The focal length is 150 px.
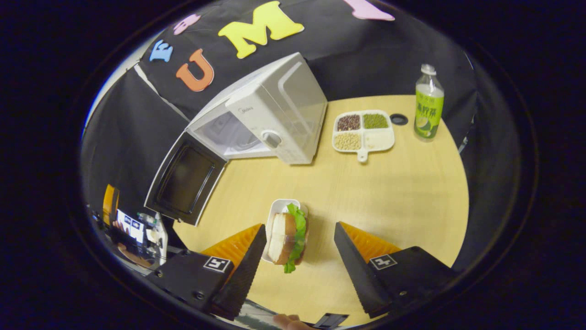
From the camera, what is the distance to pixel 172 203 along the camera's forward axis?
15.94 inches

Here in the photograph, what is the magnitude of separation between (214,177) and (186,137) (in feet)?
0.745

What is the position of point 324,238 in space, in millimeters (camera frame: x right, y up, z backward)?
(55, -149, -242)

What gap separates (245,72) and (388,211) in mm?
761

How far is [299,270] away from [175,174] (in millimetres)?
548

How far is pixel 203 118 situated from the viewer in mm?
343

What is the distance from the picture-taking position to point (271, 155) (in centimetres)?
43.3

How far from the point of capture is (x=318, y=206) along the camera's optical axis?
0.944ft

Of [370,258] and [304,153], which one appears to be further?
[304,153]

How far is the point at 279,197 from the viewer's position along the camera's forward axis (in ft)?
1.153

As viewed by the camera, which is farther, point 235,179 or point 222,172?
point 222,172

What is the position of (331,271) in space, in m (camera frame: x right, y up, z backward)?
(0.065, -0.210, -0.192)

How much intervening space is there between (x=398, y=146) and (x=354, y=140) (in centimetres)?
11.2

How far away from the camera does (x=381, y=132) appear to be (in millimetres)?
299

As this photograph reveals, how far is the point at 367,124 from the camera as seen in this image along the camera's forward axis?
0.334 m

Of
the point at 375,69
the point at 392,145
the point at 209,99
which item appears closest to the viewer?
the point at 392,145

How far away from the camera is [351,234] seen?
0.110 m

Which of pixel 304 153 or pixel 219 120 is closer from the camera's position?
pixel 304 153

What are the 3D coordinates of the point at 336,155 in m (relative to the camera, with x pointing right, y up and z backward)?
(0.098, 0.034, -0.339)

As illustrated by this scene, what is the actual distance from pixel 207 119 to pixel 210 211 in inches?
15.05

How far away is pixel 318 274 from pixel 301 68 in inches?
21.81

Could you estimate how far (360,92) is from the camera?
0.481 meters

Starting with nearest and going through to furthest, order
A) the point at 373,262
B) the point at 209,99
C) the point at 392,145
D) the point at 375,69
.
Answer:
the point at 373,262, the point at 392,145, the point at 375,69, the point at 209,99
